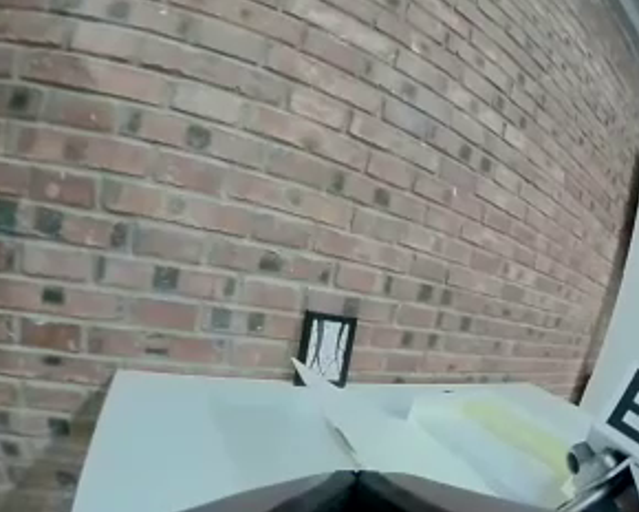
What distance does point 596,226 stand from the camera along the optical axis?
1100 mm

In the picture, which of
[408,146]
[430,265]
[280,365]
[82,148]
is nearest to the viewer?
[82,148]

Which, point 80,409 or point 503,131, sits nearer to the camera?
point 80,409

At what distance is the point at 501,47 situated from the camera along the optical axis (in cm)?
77.2

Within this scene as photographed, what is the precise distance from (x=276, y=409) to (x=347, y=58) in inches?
26.03

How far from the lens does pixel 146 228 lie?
522mm

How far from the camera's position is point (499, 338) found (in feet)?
3.019

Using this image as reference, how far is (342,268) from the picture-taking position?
2.203 feet

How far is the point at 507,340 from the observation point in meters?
0.942

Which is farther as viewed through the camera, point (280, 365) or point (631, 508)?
point (280, 365)

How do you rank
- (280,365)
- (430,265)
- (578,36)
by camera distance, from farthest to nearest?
(578,36), (430,265), (280,365)

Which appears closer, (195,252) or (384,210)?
(195,252)

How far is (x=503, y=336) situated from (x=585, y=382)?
93.2cm

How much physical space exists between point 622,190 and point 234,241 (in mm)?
1653

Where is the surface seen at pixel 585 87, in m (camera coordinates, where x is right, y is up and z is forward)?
(0.940, 0.656, 0.963)

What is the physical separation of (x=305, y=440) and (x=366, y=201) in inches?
18.14

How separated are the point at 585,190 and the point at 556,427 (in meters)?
0.875

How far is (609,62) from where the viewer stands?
1038mm

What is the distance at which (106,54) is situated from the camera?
0.459 m

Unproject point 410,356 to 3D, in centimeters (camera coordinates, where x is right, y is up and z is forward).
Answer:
(22.7, -24.7, 77.9)

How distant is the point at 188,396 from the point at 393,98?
0.685 metres

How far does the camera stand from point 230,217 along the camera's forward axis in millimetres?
574

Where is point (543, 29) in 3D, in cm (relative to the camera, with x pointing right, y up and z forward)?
(67.4, 74.2, 83.9)
